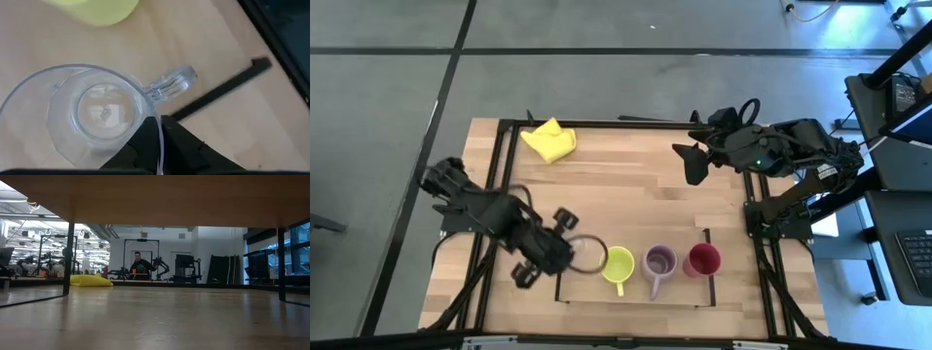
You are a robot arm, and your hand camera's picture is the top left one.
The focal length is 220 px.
**Let me know the depth of the spot at x=250, y=130. [meters]**
0.374 meters

**How far from the camera would you say the spot at x=231, y=70 is, in meters?**
0.372 meters

**How far off is the spot at x=250, y=130 from the spot at x=130, y=26, in meters?**
0.269 meters

